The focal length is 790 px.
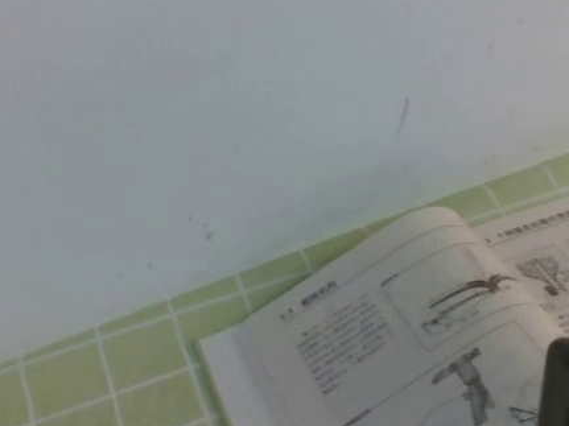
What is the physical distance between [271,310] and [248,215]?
0.067 metres

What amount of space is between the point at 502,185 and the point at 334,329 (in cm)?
19.0

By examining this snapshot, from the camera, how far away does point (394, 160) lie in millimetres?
544

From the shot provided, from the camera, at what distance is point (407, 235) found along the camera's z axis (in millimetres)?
528

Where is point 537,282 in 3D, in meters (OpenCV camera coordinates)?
(0.166, 0.046, 0.524)

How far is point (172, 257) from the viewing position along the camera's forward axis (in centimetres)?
52.9

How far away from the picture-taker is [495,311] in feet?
1.528

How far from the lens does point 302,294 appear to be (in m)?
0.536

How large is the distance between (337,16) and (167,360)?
25.2 cm

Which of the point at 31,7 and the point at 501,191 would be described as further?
the point at 501,191

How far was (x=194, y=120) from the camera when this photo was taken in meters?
0.448

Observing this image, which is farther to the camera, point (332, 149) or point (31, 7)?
point (332, 149)

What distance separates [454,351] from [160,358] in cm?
19.6

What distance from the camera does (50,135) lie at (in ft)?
1.372

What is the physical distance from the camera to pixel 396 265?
0.515 m

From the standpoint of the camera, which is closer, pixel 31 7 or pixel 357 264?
pixel 31 7

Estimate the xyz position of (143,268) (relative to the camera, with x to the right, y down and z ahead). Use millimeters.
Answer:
(-93, 36, 525)

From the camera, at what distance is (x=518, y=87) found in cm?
53.9

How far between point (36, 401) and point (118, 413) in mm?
57

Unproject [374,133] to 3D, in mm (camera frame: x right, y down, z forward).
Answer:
(59, -52, 518)

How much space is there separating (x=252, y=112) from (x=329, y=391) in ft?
0.564
